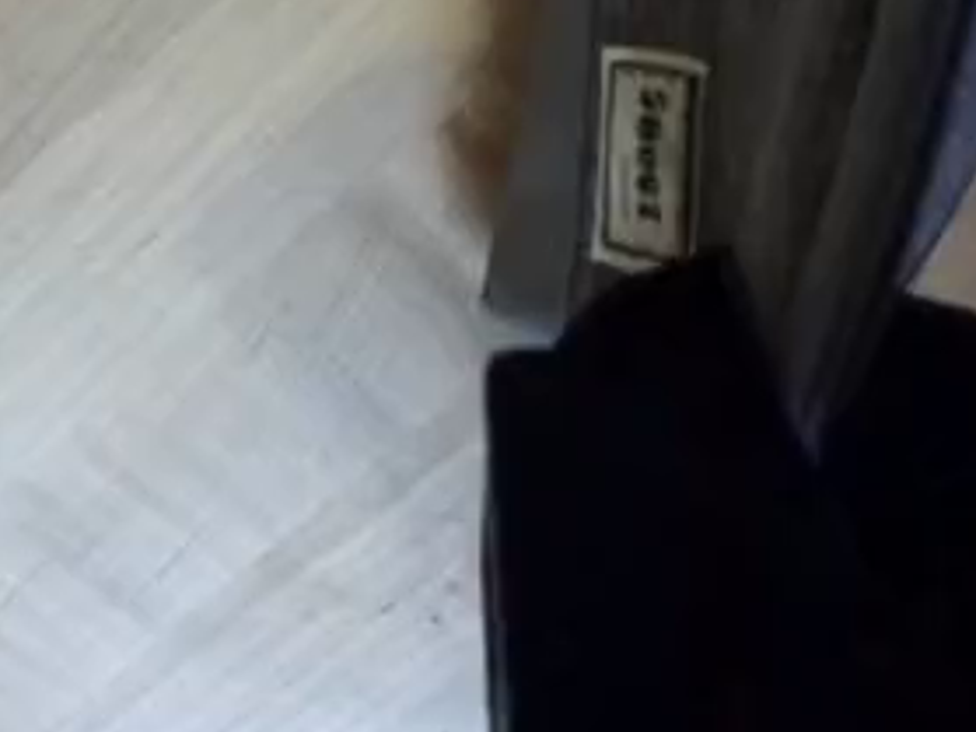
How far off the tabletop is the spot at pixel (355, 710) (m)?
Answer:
About 0.000 metres.
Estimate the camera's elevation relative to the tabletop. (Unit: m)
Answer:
About 0.248 metres.
